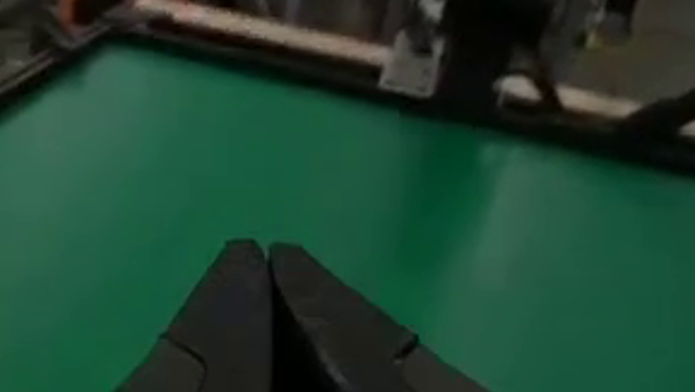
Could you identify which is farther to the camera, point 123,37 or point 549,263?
point 123,37

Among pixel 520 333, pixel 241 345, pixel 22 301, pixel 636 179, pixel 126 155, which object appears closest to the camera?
pixel 241 345

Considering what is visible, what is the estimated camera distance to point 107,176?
554 mm

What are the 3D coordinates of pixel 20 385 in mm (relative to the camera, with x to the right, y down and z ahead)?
(-162, 95, 369)

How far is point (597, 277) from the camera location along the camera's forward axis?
567 millimetres

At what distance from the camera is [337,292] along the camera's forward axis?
9.1 centimetres

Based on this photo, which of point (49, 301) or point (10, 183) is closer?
point (49, 301)

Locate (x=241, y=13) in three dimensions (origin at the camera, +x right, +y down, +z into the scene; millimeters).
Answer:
(-405, -692, 2898)

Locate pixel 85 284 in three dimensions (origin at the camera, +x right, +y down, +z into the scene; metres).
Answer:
(-0.155, 0.053, 0.444)

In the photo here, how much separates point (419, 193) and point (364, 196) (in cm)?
4.8

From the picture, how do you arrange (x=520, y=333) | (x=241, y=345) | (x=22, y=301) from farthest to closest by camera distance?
(x=520, y=333) → (x=22, y=301) → (x=241, y=345)

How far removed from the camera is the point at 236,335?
77 millimetres

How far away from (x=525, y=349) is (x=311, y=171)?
21.9 cm

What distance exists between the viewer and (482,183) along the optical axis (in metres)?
0.660

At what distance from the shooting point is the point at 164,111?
66.6 centimetres

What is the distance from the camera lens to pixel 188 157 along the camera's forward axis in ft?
1.968

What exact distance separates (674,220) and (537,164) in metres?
0.113

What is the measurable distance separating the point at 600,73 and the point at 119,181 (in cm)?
317.9

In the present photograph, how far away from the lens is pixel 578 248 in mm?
599

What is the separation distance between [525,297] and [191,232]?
0.219m

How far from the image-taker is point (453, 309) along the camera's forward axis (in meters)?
0.501

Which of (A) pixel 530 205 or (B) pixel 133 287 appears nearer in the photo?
(B) pixel 133 287

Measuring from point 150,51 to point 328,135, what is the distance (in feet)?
0.757
